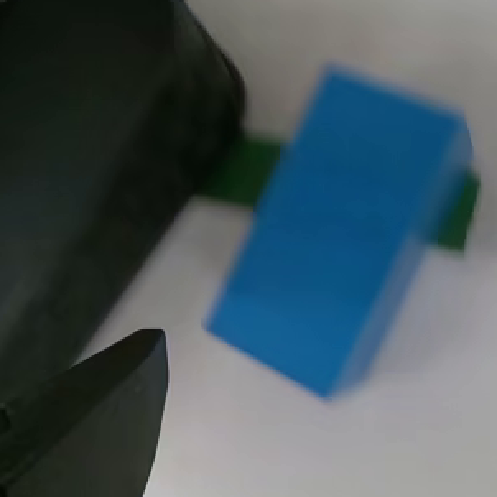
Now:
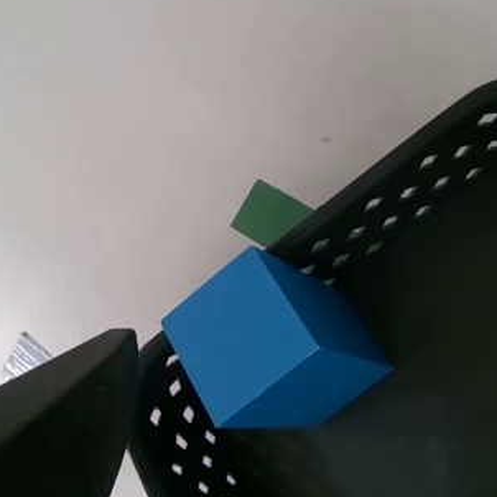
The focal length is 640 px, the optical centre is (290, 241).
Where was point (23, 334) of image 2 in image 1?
out of view
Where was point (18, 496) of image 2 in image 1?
on the gripper
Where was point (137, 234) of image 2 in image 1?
out of view
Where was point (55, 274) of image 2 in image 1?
out of view
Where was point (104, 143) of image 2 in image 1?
out of view
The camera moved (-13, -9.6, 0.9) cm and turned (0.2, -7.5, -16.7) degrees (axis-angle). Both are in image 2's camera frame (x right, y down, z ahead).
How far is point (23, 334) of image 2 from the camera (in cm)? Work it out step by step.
In image 1: out of view, so can't triangulate
Estimated depth ≈ 33.5 cm
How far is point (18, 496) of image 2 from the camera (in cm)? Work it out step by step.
In image 1: it moves with the camera, so can't triangulate
Estimated depth ≈ 6.8 cm
